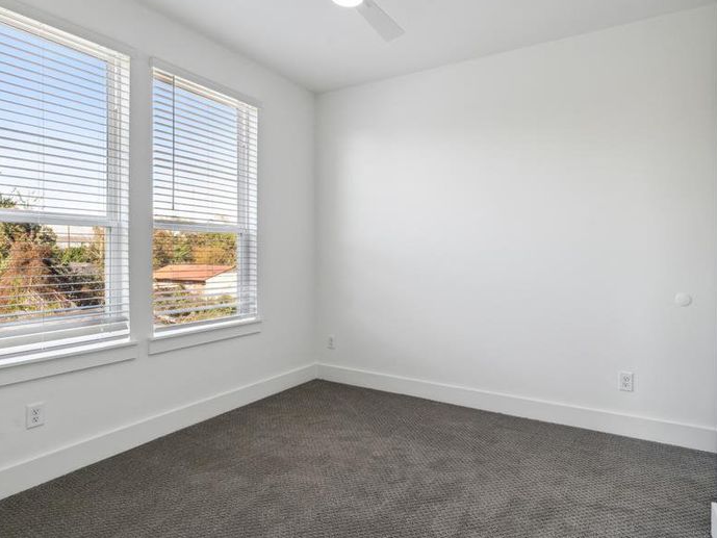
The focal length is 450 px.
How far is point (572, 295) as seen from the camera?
3053 mm

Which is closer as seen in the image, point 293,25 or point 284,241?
point 293,25

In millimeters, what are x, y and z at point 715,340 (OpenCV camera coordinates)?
(2156, 432, 2599)

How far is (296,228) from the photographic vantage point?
13.4 ft

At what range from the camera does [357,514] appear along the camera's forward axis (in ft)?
6.81

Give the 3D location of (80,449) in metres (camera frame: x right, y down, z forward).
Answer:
(-1.50, 0.97, 2.56)

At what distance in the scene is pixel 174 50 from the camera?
300 cm

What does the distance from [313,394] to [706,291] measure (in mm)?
2895

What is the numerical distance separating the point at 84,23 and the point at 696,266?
12.6ft

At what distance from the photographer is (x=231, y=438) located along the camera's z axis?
293 cm

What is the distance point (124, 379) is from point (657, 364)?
3.29 metres

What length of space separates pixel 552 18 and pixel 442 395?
9.21 feet

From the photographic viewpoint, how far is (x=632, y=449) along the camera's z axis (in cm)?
266

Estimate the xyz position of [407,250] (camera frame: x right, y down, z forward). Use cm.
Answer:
(42, -16, 378)

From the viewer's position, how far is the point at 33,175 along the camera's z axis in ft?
7.83

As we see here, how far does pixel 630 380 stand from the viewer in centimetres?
286

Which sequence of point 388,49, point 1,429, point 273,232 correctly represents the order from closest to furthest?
1. point 1,429
2. point 388,49
3. point 273,232

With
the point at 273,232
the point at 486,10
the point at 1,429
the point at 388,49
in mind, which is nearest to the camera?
the point at 1,429

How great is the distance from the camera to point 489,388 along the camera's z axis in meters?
3.40

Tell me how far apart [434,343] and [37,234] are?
2714 millimetres

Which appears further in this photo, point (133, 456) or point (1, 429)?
point (133, 456)

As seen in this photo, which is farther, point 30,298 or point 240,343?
point 240,343

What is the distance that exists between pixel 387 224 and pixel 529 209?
3.95ft
